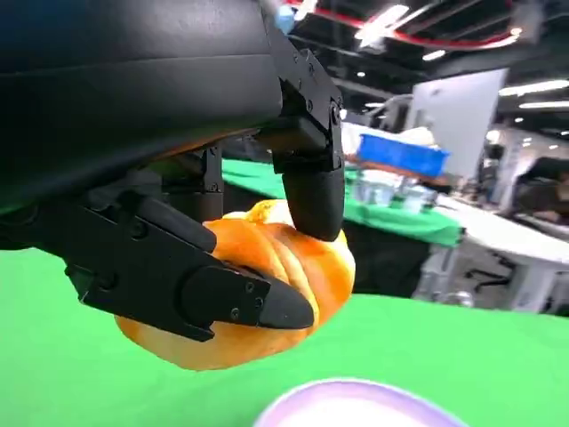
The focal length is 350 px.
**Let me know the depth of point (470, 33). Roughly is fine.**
Its depth is about 5.18 m.

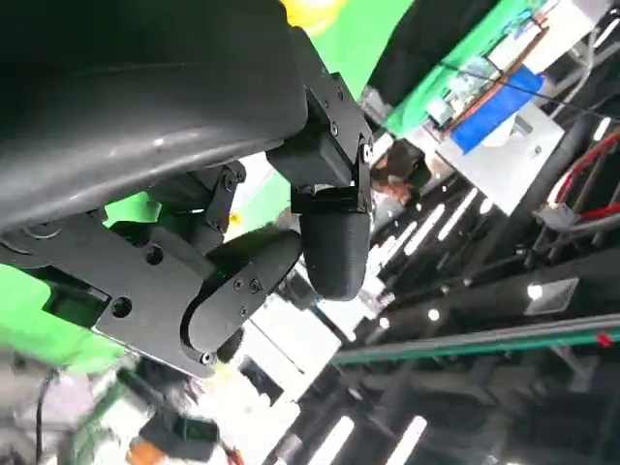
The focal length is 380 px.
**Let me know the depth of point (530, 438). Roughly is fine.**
Its depth is about 3.05 m.

